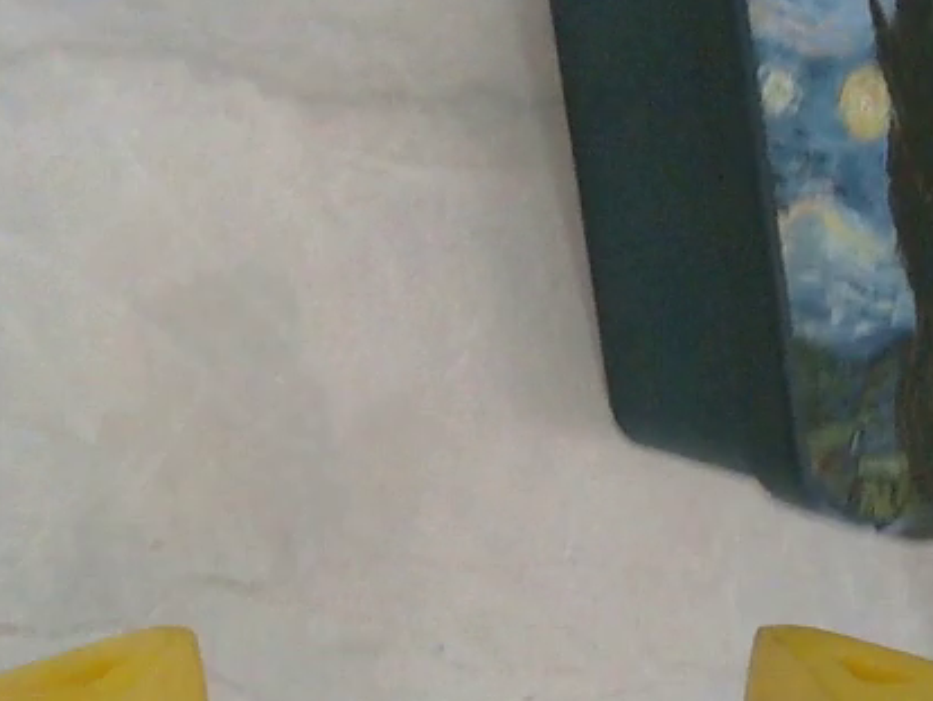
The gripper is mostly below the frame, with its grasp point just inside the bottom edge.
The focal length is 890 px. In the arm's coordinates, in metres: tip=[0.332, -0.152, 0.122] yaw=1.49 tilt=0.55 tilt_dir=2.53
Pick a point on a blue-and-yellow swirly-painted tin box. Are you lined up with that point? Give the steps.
Blue-and-yellow swirly-painted tin box: pixel (880, 41)
Where the gripper would land: (329, 509)
Offset right in the image ≈ 0.077 m
Offset up in the image ≈ 0.082 m
Image right, in the arm's axes = (cos(yaw), sin(yaw)) = (cos(1.49), sin(1.49)) = (0.081, 0.997)
Image up, in the arm's axes = (-sin(yaw), cos(yaw)) = (-0.997, 0.081)
Move = offset right * image right + offset up * image up = 0.077 * (0.081, 0.997) + 0.082 * (-0.997, 0.081) = (-0.076, 0.083) m
Goal = tip + move = (0.332, -0.152) + (-0.076, 0.083) = (0.256, -0.069) m
Distance to move = sqrt((-0.076)^2 + 0.083^2) = 0.113 m
Lined up (within 0.02 m)? 0.113 >= 0.02, so no
